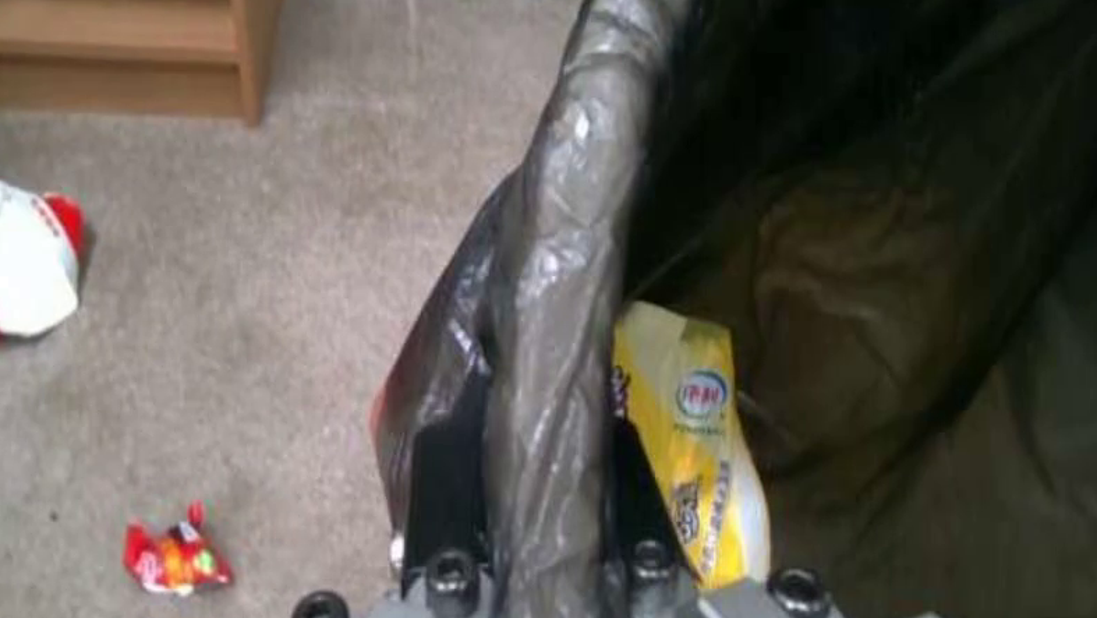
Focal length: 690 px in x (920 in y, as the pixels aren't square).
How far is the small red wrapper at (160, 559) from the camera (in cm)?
40.3
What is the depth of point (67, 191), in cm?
62.6
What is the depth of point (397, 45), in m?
0.826
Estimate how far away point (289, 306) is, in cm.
56.6
